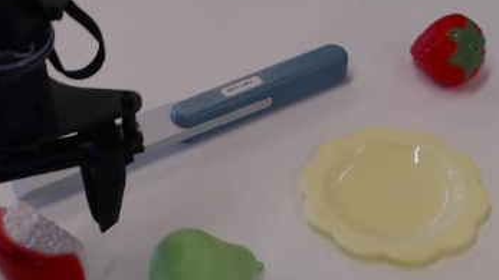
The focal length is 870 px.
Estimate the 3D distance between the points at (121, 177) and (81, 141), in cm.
2.3
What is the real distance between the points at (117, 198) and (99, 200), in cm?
0.8
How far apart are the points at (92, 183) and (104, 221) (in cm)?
2.2
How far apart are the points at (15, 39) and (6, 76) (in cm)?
1.5
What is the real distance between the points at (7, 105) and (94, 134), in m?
0.047
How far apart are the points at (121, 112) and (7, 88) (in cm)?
5.2
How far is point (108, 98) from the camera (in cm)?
37.4
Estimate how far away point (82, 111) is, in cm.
36.8
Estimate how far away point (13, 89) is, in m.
0.336
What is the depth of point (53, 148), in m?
0.379
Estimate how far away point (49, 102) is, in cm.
34.7
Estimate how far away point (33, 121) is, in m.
0.351
